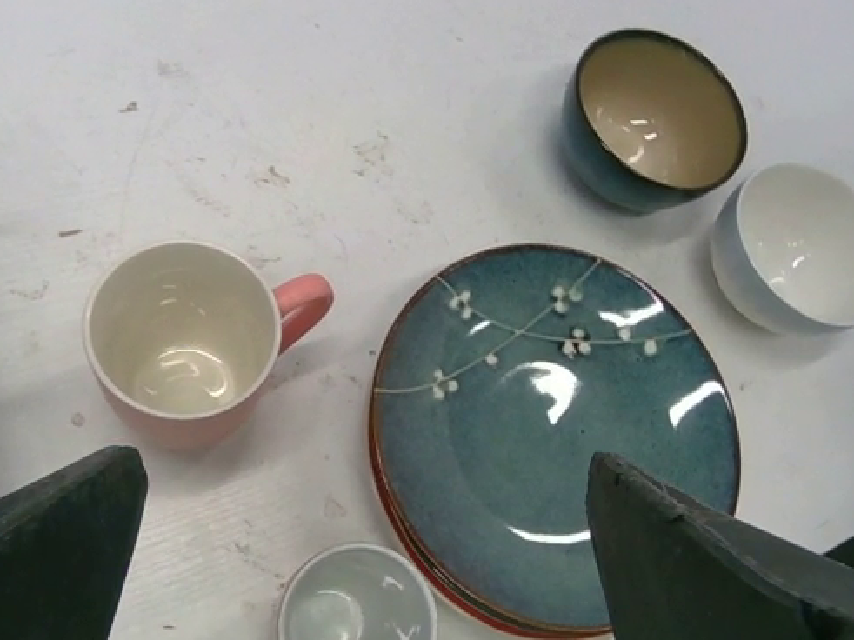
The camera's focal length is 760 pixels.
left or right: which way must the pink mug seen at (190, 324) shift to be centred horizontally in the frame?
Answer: Right
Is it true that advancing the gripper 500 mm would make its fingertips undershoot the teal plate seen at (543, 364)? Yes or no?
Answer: No
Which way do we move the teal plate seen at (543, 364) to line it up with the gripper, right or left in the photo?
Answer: Left
